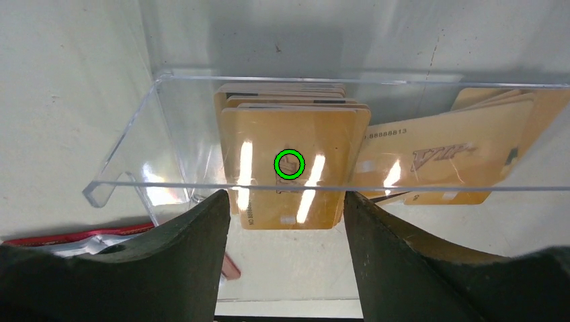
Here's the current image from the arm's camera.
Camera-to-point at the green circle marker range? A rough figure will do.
13 centimetres.
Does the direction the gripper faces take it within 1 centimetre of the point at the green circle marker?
Nope.
